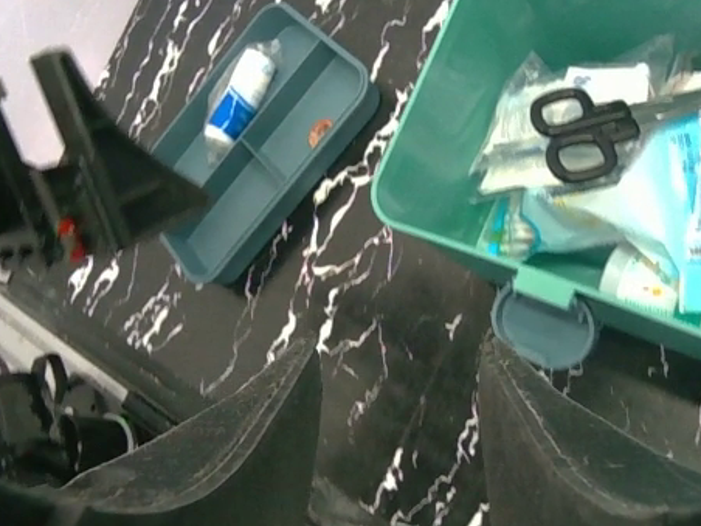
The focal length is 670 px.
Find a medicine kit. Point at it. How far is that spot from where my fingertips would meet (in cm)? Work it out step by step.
Where the fingertips would meet: at (397, 349), depth ~ 14.9 cm
Medicine kit: at (256, 138), depth ~ 56.6 cm
Ahead = object depth - fingertip depth = 56.6 - 14.9 = 41.7 cm
Right of the fingertips ~ -12.4 cm
Down from the fingertips ~ -12.3 cm
Total distance = sqrt(ahead**2 + right**2 + down**2) = sqrt(41.7**2 + (-12.4)**2 + (-12.3)**2) = 45.2 cm
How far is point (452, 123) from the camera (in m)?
0.39
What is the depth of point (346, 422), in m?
0.46
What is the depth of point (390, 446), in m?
0.44
